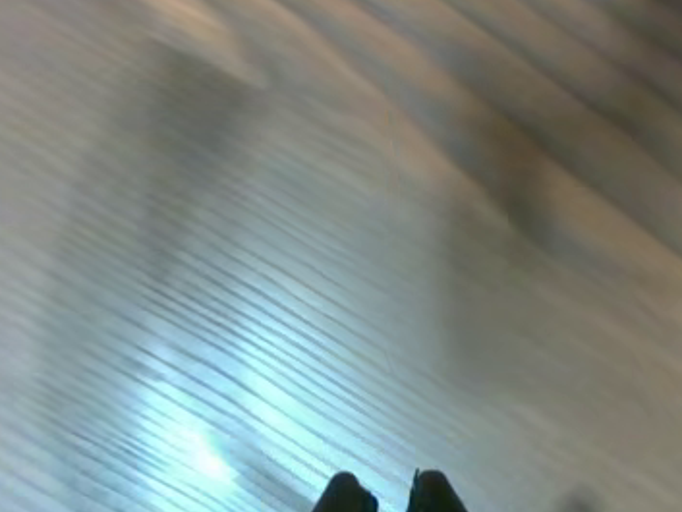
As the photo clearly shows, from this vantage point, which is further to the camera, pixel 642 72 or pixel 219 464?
pixel 219 464

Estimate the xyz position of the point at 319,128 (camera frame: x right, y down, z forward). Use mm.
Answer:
(-5, -33, 166)

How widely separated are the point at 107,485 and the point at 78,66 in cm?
11.6

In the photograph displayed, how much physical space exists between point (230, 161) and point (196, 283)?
0.03m

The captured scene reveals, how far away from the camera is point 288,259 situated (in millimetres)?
170

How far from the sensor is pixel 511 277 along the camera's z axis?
6.48 inches

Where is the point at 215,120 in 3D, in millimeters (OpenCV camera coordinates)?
(-32, -35, 169)

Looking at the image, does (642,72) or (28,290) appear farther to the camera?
(28,290)

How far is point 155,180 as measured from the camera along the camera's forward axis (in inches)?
6.77

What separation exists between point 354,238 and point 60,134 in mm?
83

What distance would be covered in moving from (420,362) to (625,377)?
56 mm

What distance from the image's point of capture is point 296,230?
16.9 cm

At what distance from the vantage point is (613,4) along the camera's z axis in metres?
0.16

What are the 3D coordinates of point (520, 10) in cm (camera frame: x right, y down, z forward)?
(4.6, -6.2, 15.9)

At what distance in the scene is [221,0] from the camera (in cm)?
16.6

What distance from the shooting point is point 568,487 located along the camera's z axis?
0.551 feet

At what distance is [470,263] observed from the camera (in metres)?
0.17

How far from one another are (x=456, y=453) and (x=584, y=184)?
8.1 centimetres

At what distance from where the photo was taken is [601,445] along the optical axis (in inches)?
6.54

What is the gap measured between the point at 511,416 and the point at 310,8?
0.12m
